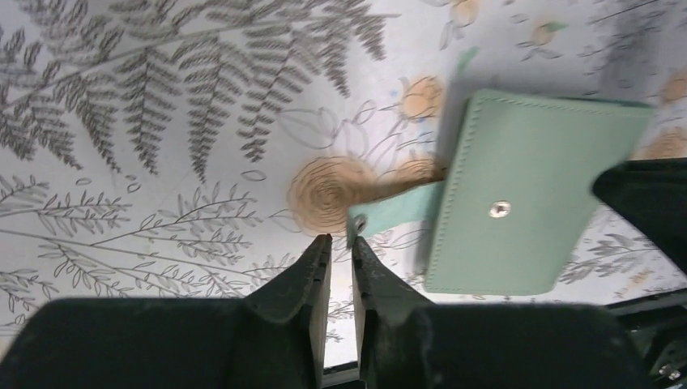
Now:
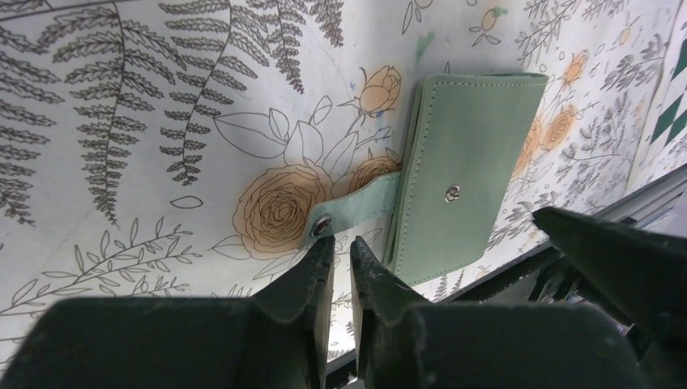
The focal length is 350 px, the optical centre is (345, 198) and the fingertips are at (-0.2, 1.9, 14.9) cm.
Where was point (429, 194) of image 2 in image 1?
[471, 205]
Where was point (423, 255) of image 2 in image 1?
[463, 266]
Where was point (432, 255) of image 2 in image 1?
[474, 269]
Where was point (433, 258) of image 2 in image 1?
[476, 272]
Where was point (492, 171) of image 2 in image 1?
[557, 193]
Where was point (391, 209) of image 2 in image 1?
[433, 214]
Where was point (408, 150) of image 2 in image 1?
[451, 157]
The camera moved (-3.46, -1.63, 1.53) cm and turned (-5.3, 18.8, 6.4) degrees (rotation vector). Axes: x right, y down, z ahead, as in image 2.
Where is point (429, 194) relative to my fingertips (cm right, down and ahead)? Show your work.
Same point in image 1: (471, 205)
Lens distortion: small
With the camera's turn undone = (471, 205) rotated by (5.3, -18.8, -6.4) degrees = (350, 166)
Disparity in x = 350 - 429 = -79 px
Pixels from centre = 350 - 345 = 5 px
Depth = (focal length * move right - pixels from centre * move ahead) / disparity = (350 * (-3.46) - 5 * 1.53) / (-79) = (-1211 - 7.65) / (-79) = -1218.65 / (-79) = 15.4 cm
Right of the camera = (x - centre x) * depth / focal length = (429 - 345) * 15.4 / 350 = 3.7 cm
Down from the camera = (y - centre y) * depth / focal length = (194 - 198) * 15.4 / 350 = -0.2 cm
From the fingertips = (right, down, depth) - fingertips = (3.7, -0.2, 15.4) - (-0.2, 1.9, 14.9) = (3.9, -2.1, 0.5) cm
Between the fingers? no
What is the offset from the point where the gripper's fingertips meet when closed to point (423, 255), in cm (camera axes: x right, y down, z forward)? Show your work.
Same point in image 1: (463, 266)
Lens distortion: small
With the camera's turn undone = (463, 266) rotated by (5.3, -18.8, -6.4) degrees = (348, 223)
Disparity in x = 348 - 423 = -75 px
Pixels from centre = 348 - 345 = 3 px
Depth = (focal length * move right - pixels from centre * move ahead) / disparity = (350 * (-3.46) - 3 * 1.53) / (-75) = (-1211 - 4.59) / (-75) = -1215.59 / (-75) = 16.2 cm
Right of the camera = (x - centre x) * depth / focal length = (423 - 345) * 16.2 / 350 = 3.6 cm
Down from the camera = (y - centre y) * depth / focal length = (255 - 198) * 16.2 / 350 = 2.6 cm
From the fingertips = (right, down, depth) - fingertips = (3.6, 2.6, 16.2) - (-0.2, 1.9, 14.9) = (3.8, 0.7, 1.3) cm
Between the fingers? maybe
